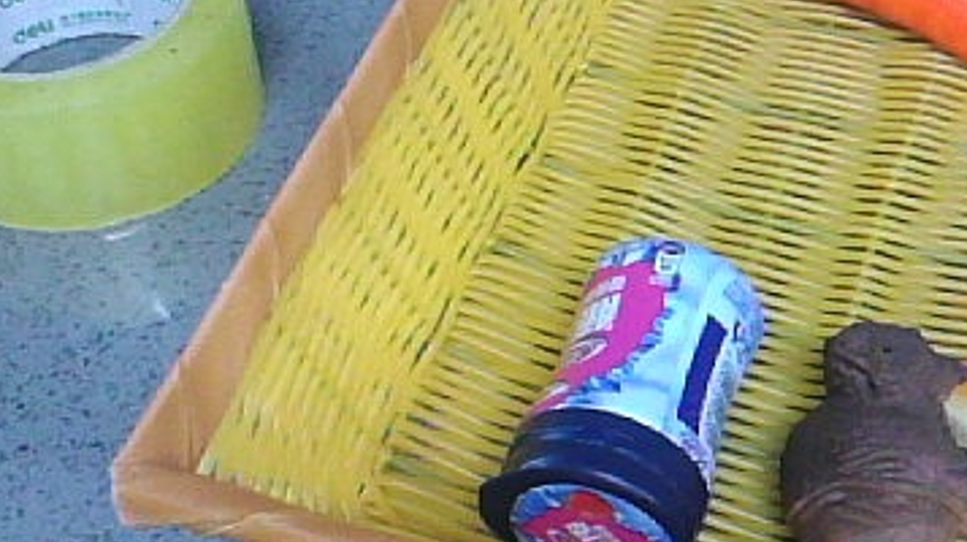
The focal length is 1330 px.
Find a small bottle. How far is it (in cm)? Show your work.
Pixel: (599, 497)
Edge pixels: (555, 372), (712, 451)
Size in pixels = sqrt((712 - 555)^2 + (451 - 372)^2) = 176 px
Real size ≈ 4.1 cm
Distance = focal length * real size / size in pixels = 1330 * 4.1 / 176 = 31.0 cm
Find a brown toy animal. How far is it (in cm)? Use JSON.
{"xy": [881, 491], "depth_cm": 31.4}
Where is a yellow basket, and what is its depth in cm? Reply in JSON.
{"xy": [594, 71], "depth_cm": 44.0}
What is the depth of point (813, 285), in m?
0.39
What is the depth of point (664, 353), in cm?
31.0
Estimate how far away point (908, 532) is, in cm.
30.9
